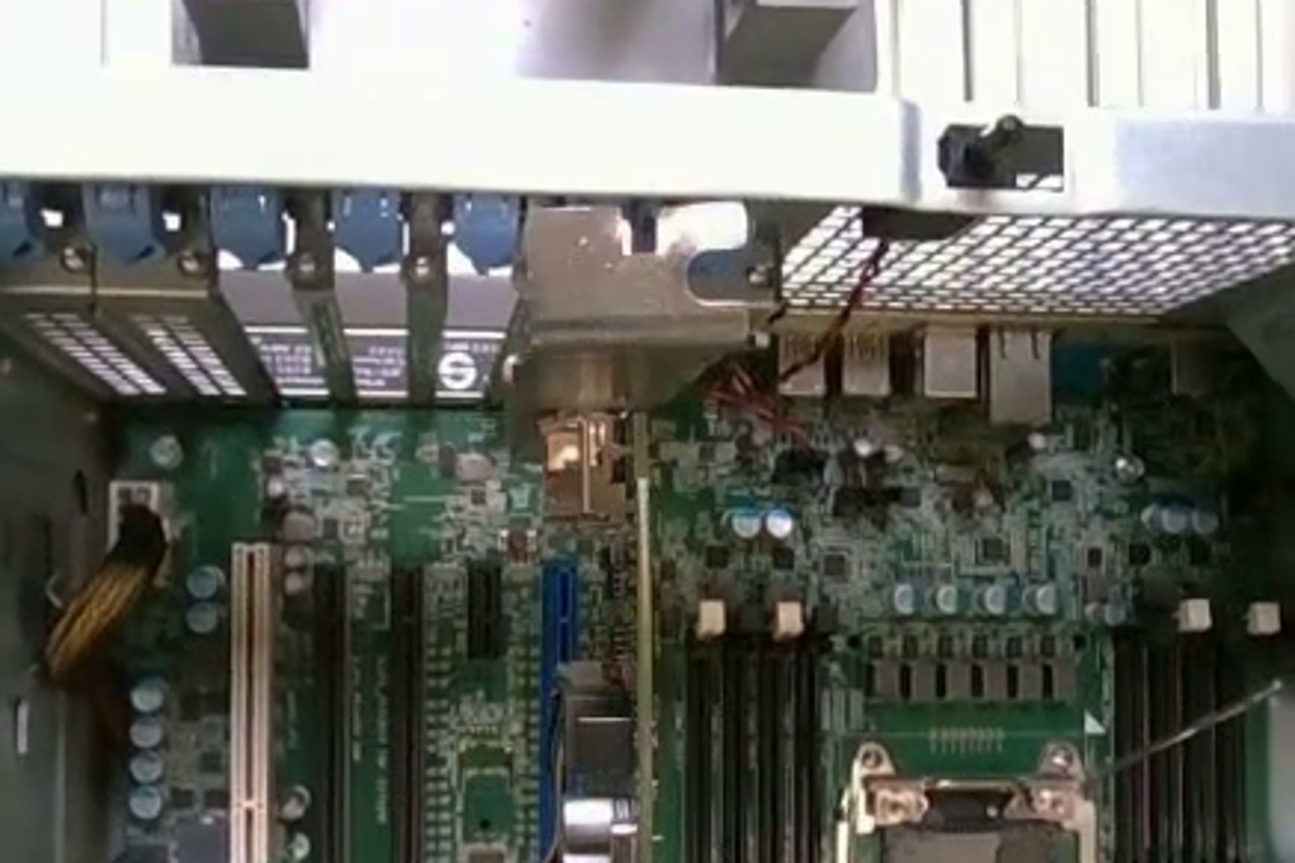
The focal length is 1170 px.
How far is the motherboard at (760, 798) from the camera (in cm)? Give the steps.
Physical size: about 31.5 cm
Edge pixels: (118, 802), (1256, 795)
Size in pixels = sqrt((1256 - 118)^2 + (802 - 795)^2) = 1138 px
Depth = focal length * physical size / size in pixels = 1170 * 31.5 / 1138 = 32.4 cm
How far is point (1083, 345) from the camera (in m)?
0.318
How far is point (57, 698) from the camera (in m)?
0.275
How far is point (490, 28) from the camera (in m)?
0.340
